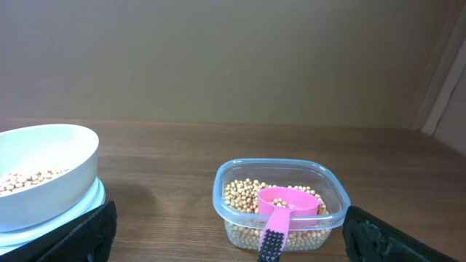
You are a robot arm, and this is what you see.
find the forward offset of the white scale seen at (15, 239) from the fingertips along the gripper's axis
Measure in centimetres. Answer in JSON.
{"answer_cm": 10.8}
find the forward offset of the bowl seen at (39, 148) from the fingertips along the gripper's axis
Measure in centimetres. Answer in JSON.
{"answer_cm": 23.1}
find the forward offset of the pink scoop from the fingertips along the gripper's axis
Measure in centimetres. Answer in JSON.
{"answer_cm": 9.4}
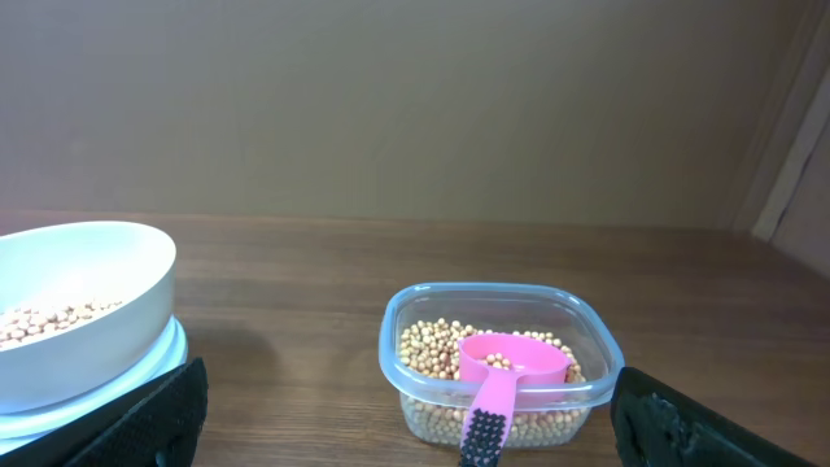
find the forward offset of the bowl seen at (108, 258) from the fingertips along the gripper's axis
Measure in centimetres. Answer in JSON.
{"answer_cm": 24.0}
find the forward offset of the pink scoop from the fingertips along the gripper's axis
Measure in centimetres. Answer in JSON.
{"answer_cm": 18.3}
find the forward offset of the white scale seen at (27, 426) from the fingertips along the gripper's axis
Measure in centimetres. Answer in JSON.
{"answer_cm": 10.8}
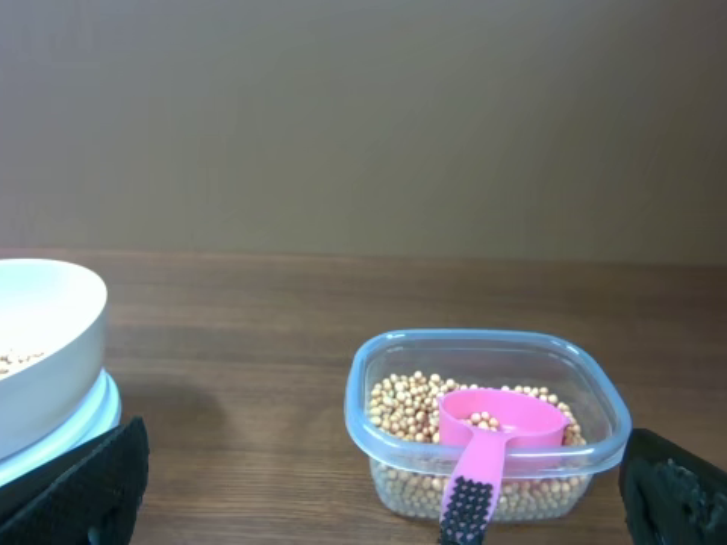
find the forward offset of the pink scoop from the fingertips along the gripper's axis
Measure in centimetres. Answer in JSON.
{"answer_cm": 17.5}
